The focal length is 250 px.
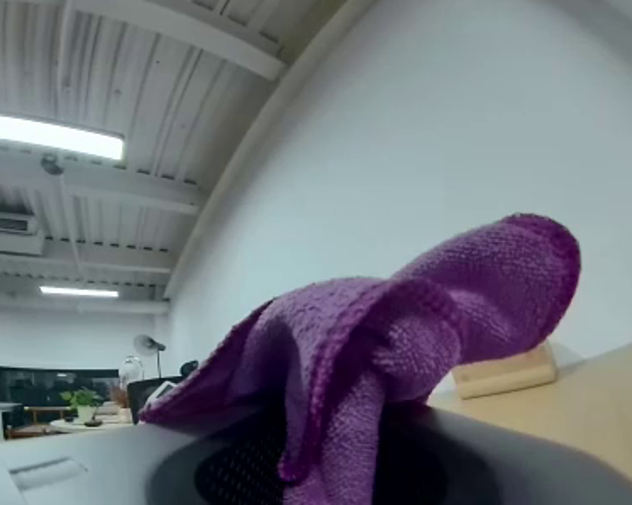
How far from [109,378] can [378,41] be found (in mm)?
4965

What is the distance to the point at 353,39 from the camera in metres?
1.15

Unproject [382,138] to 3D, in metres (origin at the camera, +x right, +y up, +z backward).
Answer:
(0.257, 0.460, -0.963)

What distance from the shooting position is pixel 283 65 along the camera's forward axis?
4.629 ft

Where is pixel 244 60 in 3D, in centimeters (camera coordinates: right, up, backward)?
(-43.6, 114.7, -133.2)

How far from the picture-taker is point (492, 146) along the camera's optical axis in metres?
0.62

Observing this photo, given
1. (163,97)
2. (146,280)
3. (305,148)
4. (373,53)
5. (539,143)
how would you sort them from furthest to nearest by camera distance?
(146,280) > (163,97) > (305,148) > (373,53) > (539,143)

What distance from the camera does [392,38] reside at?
947 mm

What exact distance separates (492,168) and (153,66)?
210.3cm

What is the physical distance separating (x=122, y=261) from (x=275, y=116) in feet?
10.47

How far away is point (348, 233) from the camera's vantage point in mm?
1068

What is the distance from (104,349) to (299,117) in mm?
4367

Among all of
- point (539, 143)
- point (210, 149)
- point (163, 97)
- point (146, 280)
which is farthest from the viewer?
point (146, 280)

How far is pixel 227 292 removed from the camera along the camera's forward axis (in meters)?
1.99

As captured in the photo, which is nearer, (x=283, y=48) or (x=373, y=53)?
(x=373, y=53)

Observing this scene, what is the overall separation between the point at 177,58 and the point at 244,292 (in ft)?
5.57

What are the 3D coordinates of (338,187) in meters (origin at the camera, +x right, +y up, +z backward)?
(0.098, 0.297, -1.144)

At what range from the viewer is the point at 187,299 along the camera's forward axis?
2923 mm

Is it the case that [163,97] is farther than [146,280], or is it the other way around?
[146,280]

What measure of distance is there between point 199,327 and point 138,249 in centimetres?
190.2

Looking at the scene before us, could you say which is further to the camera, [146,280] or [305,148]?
[146,280]

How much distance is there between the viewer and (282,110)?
1607mm

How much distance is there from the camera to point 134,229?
3.06 m
